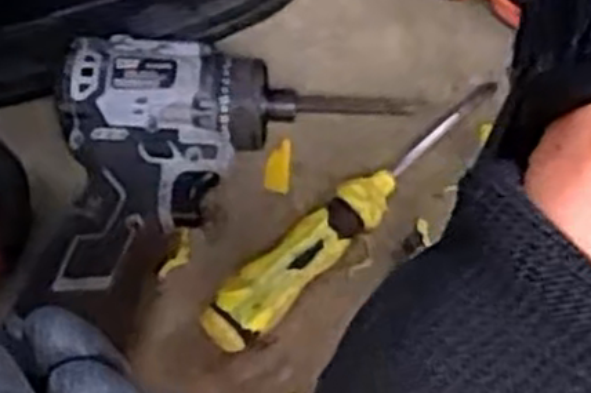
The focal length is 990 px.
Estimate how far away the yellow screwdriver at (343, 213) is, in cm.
50.5
